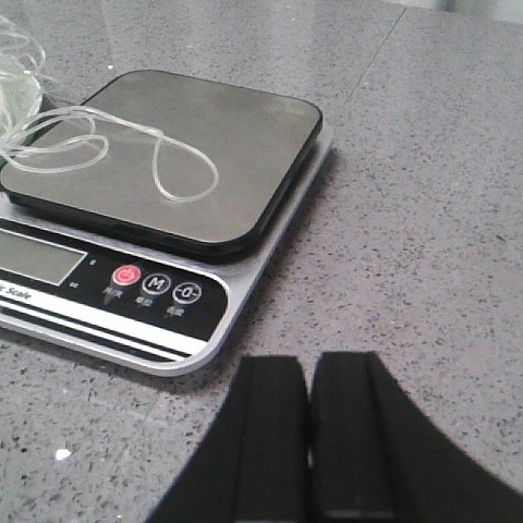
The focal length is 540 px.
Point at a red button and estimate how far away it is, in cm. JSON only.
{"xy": [123, 278], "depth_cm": 23.7}
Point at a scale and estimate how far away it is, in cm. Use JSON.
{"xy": [148, 218], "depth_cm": 24.7}
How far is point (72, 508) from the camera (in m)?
0.19
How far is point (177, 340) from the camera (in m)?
0.21
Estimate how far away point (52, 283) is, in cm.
23.4
